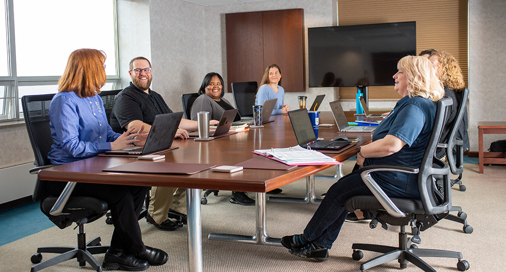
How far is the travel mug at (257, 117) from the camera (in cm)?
364.1
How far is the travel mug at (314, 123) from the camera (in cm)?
284.4
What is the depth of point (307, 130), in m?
2.52
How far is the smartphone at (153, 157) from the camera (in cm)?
218.0
